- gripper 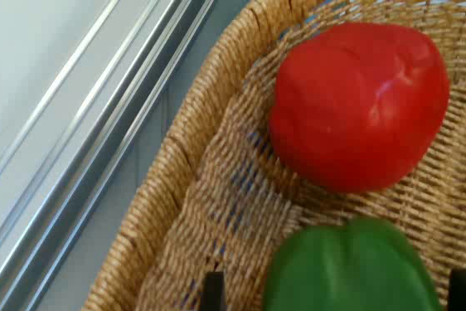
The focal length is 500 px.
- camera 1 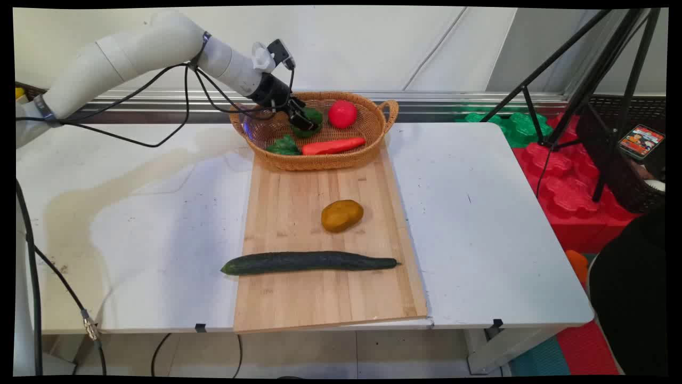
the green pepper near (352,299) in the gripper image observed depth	6.6 inches.
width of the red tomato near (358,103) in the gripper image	2.9 inches.
